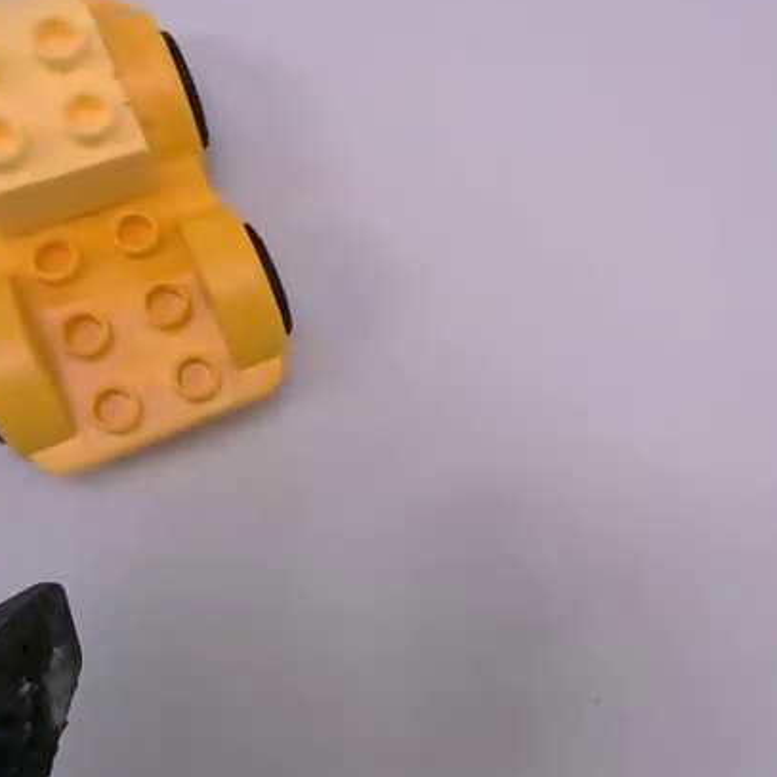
**Question:** Give the distance from the end effector fingertips to the paler yellow block at (31, 104).
**Answer:** 11.6 cm

